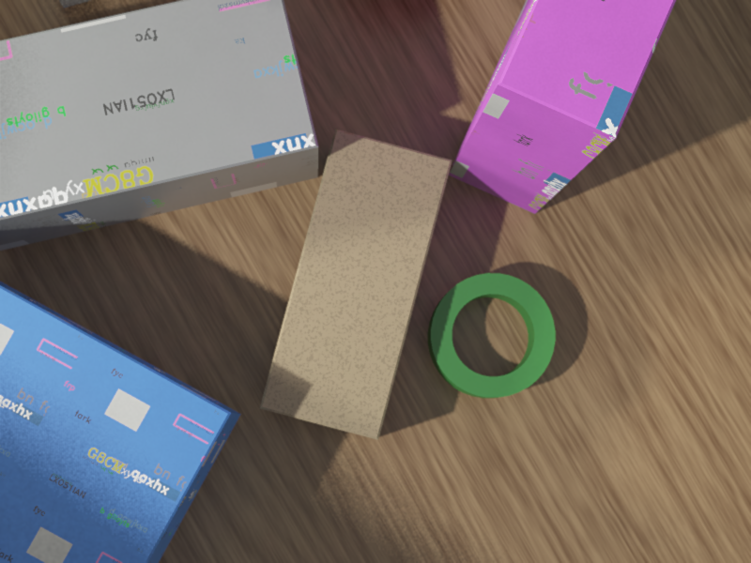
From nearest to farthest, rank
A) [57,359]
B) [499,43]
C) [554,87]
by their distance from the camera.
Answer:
1. [554,87]
2. [57,359]
3. [499,43]

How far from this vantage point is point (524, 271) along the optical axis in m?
0.662

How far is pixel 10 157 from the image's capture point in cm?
58.3

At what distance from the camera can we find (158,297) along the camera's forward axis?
65.6 cm

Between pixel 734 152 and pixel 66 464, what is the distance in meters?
0.293

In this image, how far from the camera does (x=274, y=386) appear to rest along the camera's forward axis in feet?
2.012

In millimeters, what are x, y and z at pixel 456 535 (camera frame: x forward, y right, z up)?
(652, 32, -99)

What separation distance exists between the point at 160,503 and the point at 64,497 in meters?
0.033

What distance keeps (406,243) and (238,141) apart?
0.252 feet

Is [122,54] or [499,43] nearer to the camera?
[122,54]

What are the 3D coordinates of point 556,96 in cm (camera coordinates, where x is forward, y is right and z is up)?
(48.6, 5.3, 5.4)

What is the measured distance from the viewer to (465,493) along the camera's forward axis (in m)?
0.654

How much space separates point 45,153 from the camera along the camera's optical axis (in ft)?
1.914

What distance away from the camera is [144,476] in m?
0.570

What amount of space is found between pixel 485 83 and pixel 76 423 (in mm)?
218

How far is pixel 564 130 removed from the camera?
506 mm
